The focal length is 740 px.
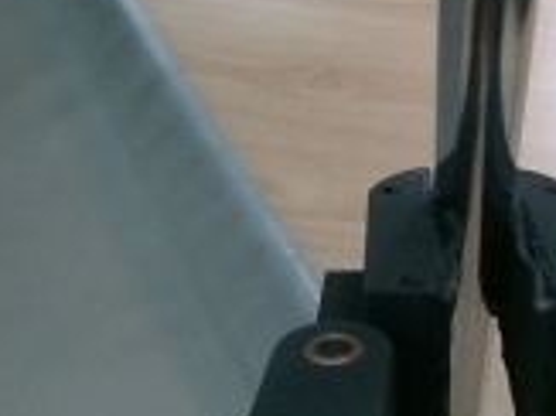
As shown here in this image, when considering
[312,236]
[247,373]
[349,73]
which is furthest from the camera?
[349,73]

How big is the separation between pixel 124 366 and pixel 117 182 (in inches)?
2.78

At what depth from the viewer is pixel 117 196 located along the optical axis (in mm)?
251

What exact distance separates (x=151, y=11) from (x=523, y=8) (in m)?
0.27

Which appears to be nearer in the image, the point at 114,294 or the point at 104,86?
the point at 114,294

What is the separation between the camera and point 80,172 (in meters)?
0.26

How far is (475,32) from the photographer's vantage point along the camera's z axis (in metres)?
0.07

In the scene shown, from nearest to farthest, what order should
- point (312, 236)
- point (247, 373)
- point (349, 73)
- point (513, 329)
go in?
point (513, 329), point (247, 373), point (312, 236), point (349, 73)

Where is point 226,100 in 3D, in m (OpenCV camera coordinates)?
(-0.017, -0.039, 0.278)

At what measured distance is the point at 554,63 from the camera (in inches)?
10.85

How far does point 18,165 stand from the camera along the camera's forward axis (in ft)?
0.87

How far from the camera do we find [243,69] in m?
0.29

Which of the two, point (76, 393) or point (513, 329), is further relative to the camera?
point (76, 393)

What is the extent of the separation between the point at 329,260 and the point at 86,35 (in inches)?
6.15

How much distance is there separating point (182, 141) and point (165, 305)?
0.07m

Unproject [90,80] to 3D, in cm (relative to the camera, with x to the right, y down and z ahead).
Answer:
(-6.9, -4.8, 29.4)

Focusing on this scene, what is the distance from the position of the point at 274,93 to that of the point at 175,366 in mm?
115

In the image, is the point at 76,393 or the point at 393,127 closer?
the point at 76,393

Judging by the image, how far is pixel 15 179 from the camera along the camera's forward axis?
0.26 m

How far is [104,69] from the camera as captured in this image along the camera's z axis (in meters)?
0.30

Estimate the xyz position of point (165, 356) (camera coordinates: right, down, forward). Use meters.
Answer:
(-0.029, 0.040, 0.207)

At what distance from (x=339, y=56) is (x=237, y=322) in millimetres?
126

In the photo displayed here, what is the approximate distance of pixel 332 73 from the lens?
28.4 cm
